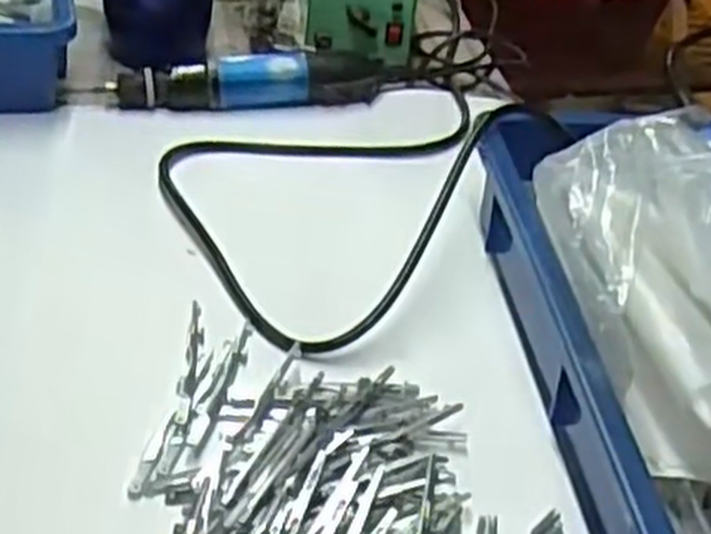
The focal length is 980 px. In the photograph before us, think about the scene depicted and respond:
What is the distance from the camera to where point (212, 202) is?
25.70 inches

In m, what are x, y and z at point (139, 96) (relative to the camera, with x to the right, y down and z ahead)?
(-0.168, -0.132, 0.754)

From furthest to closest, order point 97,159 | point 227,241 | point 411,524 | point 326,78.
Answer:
1. point 326,78
2. point 97,159
3. point 227,241
4. point 411,524

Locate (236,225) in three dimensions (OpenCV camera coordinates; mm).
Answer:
(-78, -27, 638)

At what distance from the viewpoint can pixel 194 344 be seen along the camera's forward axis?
55.6 cm

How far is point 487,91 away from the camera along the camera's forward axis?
0.857 m

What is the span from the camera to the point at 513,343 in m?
0.593

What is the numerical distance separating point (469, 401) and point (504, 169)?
150 mm

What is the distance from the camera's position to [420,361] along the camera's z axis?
56.8 centimetres

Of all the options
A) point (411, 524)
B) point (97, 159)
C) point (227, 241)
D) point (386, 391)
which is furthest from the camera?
point (97, 159)

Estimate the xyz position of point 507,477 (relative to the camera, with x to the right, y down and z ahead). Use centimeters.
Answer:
(7.7, 10.8, 50.3)

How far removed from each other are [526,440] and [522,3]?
2.367ft

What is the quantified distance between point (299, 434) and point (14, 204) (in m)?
0.273

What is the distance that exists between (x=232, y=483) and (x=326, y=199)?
10.24 inches

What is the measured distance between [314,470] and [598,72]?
0.865 meters

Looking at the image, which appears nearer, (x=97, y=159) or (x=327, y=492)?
(x=327, y=492)

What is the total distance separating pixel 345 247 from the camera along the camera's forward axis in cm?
63.5

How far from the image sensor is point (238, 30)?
0.919 metres

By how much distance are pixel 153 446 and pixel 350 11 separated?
18.41 inches

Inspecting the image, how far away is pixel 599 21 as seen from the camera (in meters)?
1.149

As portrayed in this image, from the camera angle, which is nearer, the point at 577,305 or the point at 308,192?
the point at 577,305

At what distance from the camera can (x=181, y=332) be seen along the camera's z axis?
56.2 centimetres

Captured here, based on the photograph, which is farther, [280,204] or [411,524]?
[280,204]
